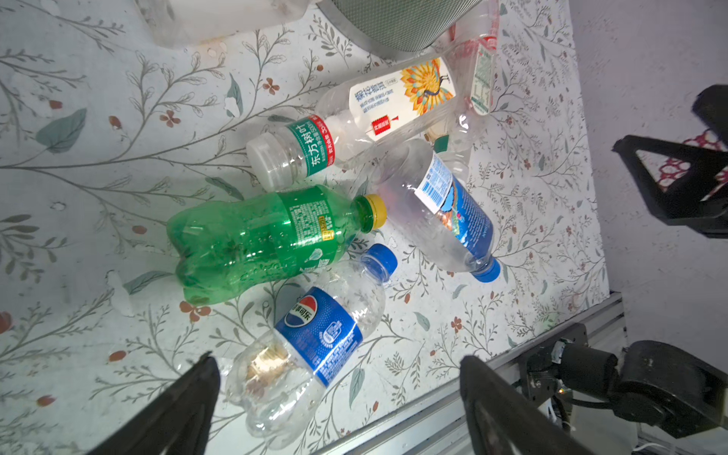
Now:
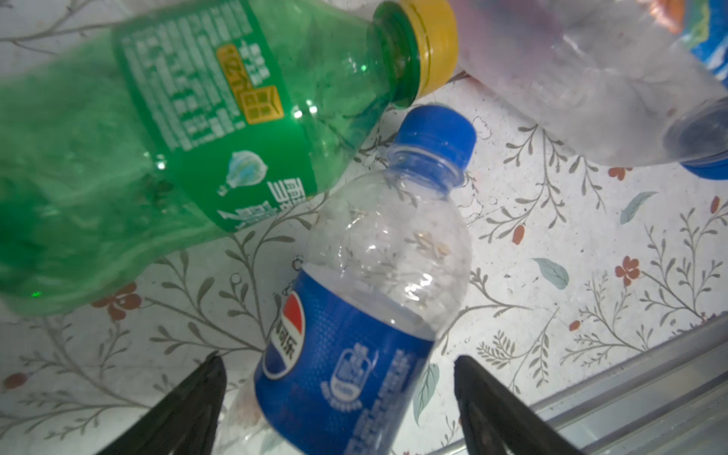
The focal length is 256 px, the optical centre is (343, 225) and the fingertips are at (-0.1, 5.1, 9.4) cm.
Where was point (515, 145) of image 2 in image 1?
[407, 253]
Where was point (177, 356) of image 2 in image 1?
[222, 349]
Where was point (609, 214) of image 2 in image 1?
[447, 293]
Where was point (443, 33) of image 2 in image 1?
[381, 209]
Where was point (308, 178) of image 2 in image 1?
[331, 259]
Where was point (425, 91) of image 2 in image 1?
[375, 227]
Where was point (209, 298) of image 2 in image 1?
[249, 314]
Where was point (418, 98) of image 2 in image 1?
[370, 229]
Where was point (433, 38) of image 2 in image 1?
[378, 210]
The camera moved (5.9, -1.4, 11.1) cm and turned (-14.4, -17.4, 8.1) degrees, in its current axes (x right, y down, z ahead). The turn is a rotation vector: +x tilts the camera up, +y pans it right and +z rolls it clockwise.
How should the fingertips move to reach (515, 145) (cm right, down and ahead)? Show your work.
Same point in image 1: (407, 253)
Lens distortion: small, but non-square pixels can throw off triangulation
Depth ≈ 14.0 cm
Right of the camera ≈ 9.5 cm
Down from the camera ≈ -4.1 cm
From the fingertips = (right, down, depth) - fingertips = (9.5, -4.1, 14.0) - (-0.1, 5.1, 9.4) = (9.6, -9.2, 4.6) cm
If I closed now, would that point be between the fingertips? no
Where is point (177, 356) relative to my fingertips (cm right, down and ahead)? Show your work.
Same point in image 1: (222, 349)
Lens distortion: small
With the camera's turn undone = (222, 349) rotated by (14.4, 17.4, -8.1) degrees = (325, 279)
Shift in x = 325 - 177 = 148 px
Pixels from centre = 325 - 343 = -18 px
Depth = (focal length * move right - pixels from centre * move ahead) / shift = (256 * 5.9 - (-18) * 11.1) / 148 = (1510.4 - (-199.8)) / 148 = 1710.2 / 148 = 11.6 cm
Right of the camera ≈ -7.5 cm
Down from the camera ≈ 5.6 cm
From the fingertips = (right, down, depth) - fingertips = (-7.5, 5.6, 11.6) - (-0.1, 5.1, 9.4) = (-7.4, 0.5, 2.2) cm
If I closed now, would that point be between the fingertips? no
